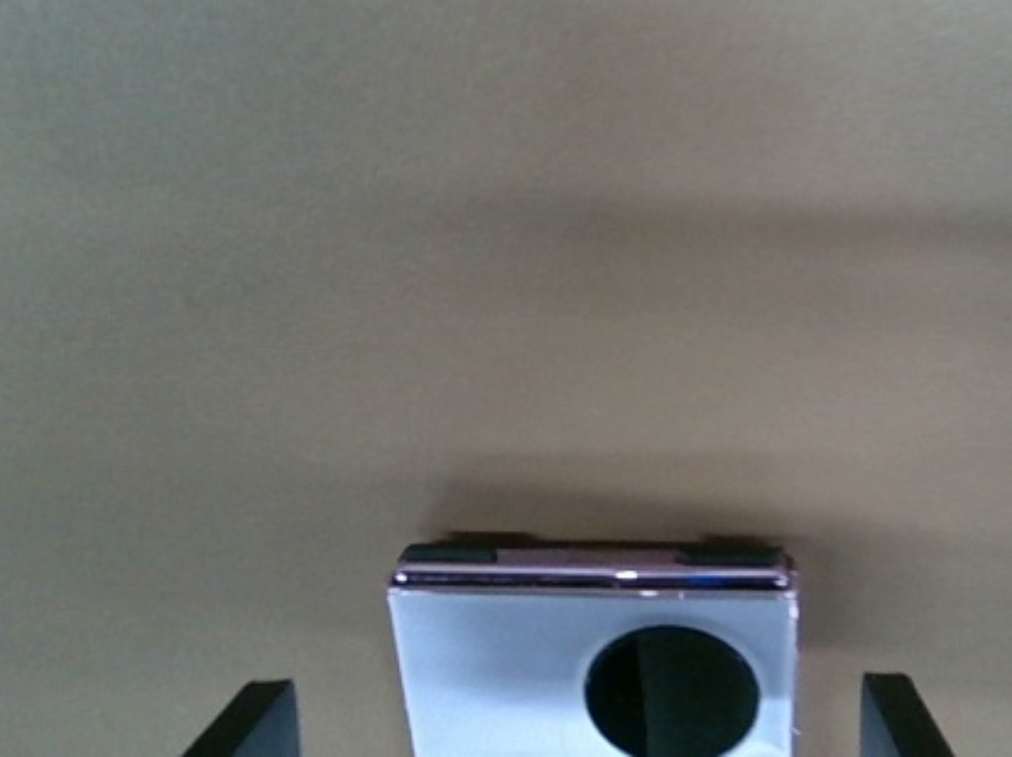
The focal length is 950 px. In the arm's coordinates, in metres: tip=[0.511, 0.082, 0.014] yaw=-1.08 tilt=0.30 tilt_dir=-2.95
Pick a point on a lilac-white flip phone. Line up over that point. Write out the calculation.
Lilac-white flip phone: pixel (596, 731)
Going straight down, the gripper lands at: (590, 668)
Gap right in the picture: about 0.000 m
Gap up in the picture: about -0.015 m
Picture right, in the arm's axes = (cos(yaw), sin(yaw)) = (cos(-1.08), sin(-1.08)) = (0.471, -0.882)
Picture up, in the arm's axes = (-sin(yaw), cos(yaw)) = (0.882, 0.471)
Move = gap right * picture right + gap up * picture up = 0.000 * (0.471, -0.882) + (-0.015) * (0.882, 0.471) = (-0.013, -0.007) m
Target = tip + move = (0.511, 0.082) + (-0.013, -0.007) = (0.498, 0.075) m
Length of the move = sqrt((-0.013)^2 + (-0.007)^2) = 0.015 m
Lined up already (within 0.02 m)? 0.015 < 0.02, so yes
